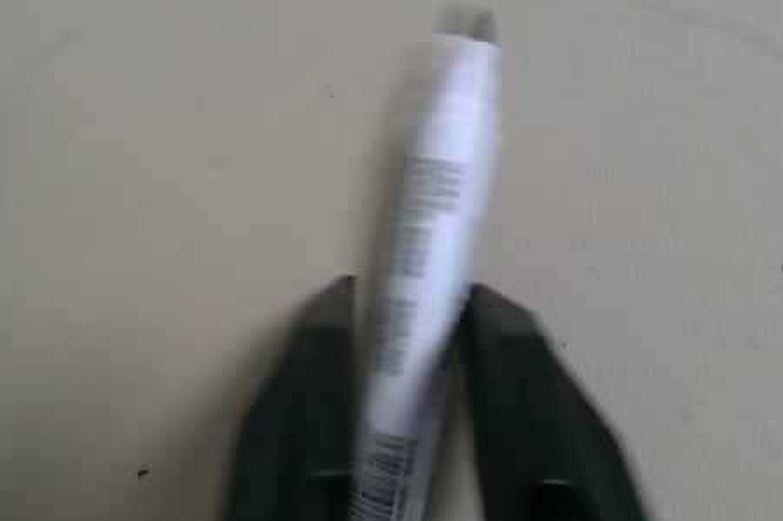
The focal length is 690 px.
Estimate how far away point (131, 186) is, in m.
0.132
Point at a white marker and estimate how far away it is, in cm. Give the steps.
Position in the image: (450, 147)
Endpoints: (381, 293), (462, 308)
Span in the image = sqrt((462 - 381)^2 + (308 - 293)^2) = 82 px
True span: about 1.4 cm
Distance = focal length * true span / span in the image = 690 * 1.4 / 82 = 11.8 cm
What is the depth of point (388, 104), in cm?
12.3
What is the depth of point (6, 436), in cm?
13.6
